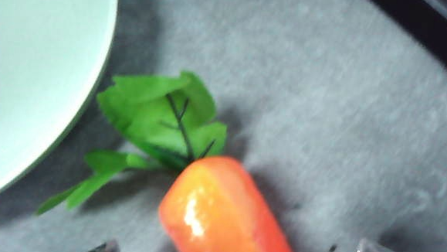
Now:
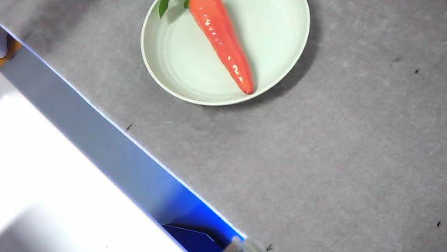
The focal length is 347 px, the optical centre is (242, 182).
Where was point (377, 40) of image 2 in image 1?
[267, 145]
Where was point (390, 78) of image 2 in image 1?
hidden
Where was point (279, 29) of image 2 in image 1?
[63, 60]
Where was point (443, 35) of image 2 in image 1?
[412, 171]
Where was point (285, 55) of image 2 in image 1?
[43, 130]
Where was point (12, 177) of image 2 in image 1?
out of view
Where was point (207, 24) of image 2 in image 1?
out of view
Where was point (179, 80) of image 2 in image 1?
out of view
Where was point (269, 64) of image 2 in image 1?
[9, 140]
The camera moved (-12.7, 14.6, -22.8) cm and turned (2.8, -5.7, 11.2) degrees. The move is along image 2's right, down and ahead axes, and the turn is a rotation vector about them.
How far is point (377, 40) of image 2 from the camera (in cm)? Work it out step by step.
Match in image 1: (267, 145)
Lens distortion: small
With the camera's turn undone = (267, 145) rotated by (-2.8, 5.7, -11.2) degrees = (296, 154)
Disparity in y = 154 - 40 = 114 px
Pixels from centre = 154 - 182 = -28 px
Depth = (focal length · move down - pixels from centre · move ahead) / disparity = (347 · 14.6 - (-28) · (-22.8)) / 114 = (5066.2 - 638.4) / 114 = 4427.8 / 114 = 38.8 cm
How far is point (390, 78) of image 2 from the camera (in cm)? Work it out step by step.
Match in image 1: hidden, so can't triangulate
Depth ≈ 38.0 cm
